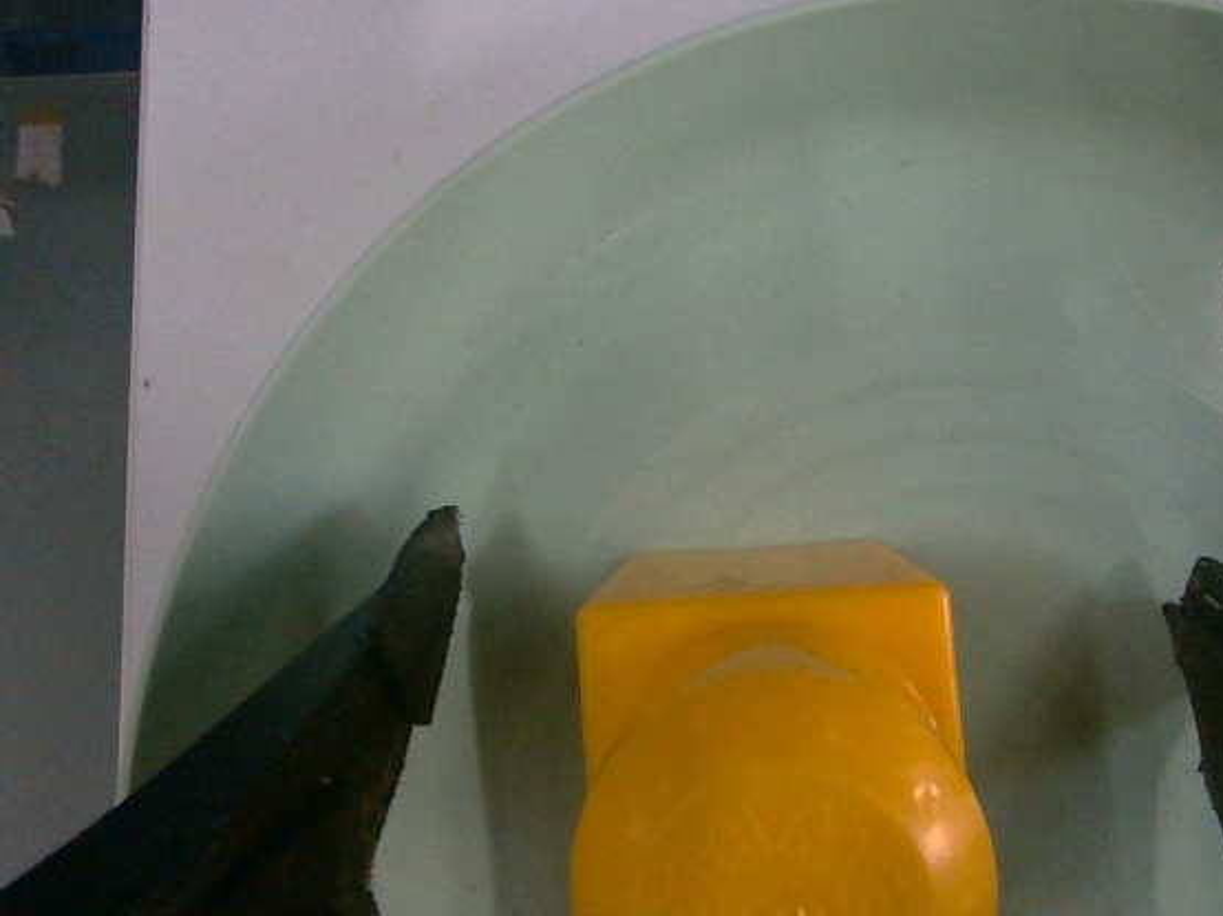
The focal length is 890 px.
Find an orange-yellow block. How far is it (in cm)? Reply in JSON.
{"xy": [778, 760], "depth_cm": 6.7}
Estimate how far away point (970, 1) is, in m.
0.093
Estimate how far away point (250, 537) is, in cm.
9.5
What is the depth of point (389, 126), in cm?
12.2
